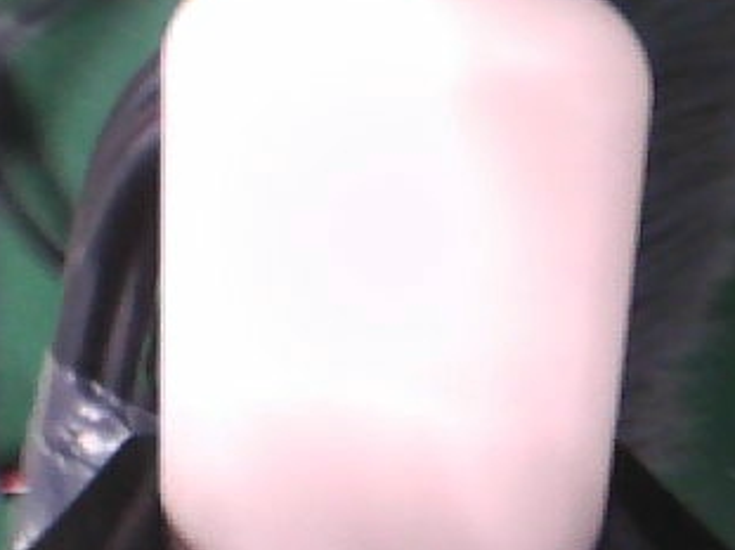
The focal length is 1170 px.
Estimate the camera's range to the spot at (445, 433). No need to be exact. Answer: 4 inches
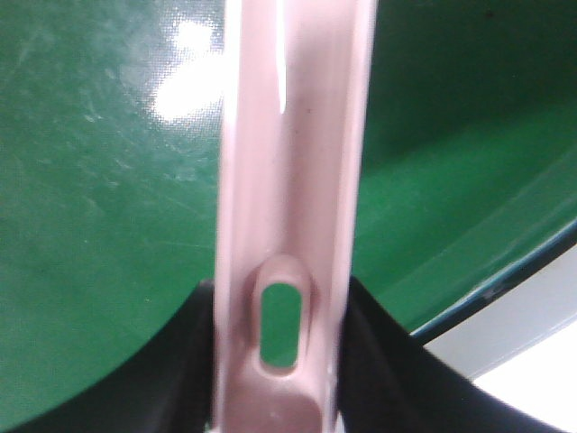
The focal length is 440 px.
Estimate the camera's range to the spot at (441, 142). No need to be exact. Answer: 7 inches
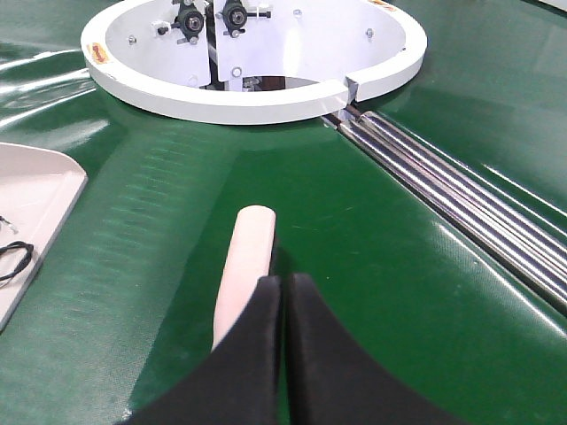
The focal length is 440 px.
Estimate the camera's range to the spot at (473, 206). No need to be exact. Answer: 21 inches
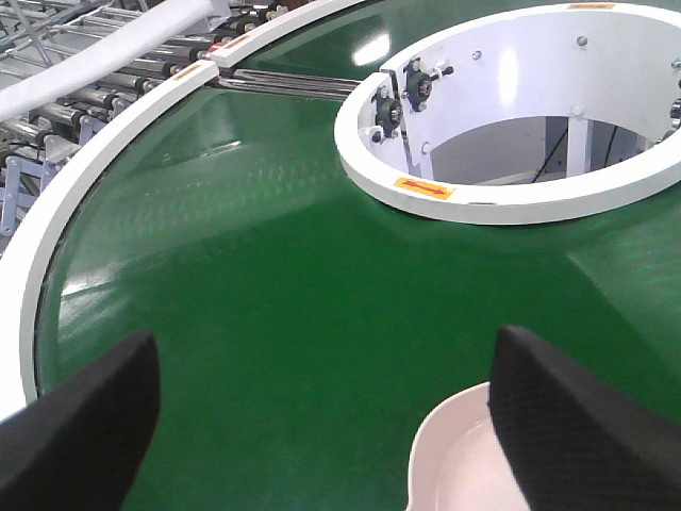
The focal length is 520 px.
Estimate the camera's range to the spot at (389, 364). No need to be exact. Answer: 21 inches
